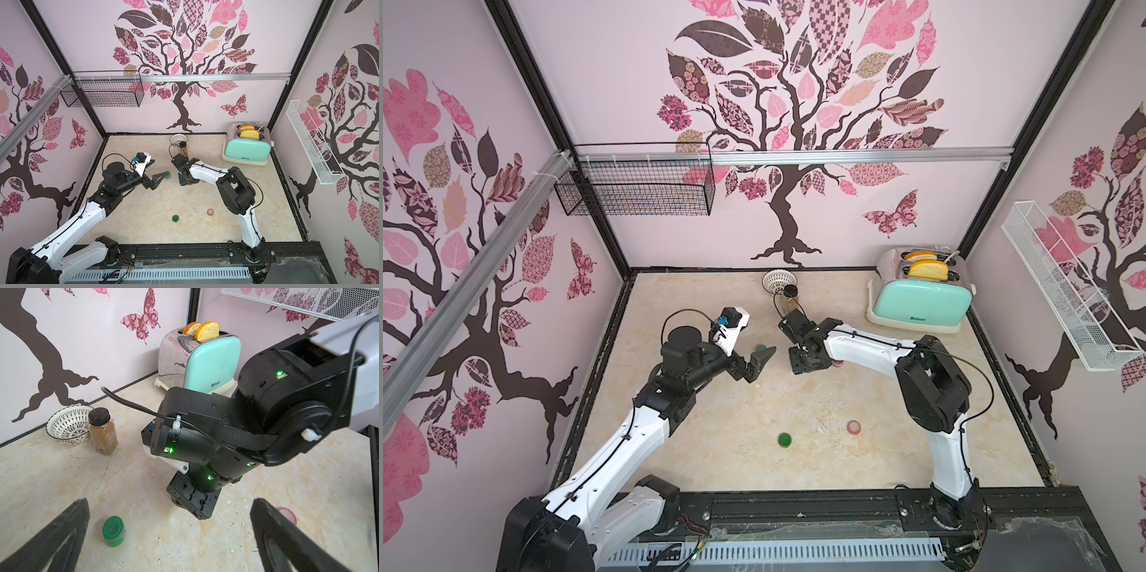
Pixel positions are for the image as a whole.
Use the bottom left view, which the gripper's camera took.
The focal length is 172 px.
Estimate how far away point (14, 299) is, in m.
0.365
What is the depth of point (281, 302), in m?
0.578
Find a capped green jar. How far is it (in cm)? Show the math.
Pixel: (114, 530)
Opposite edges: (102, 533), (124, 529)
Size in pixels = sqrt((124 - 102)^2 + (533 - 529)^2) = 22 px
Physical size: about 3.4 cm
Depth = focal length * physical size / size in pixels = 172 * 3.4 / 22 = 26.6 cm
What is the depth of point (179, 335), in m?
0.527
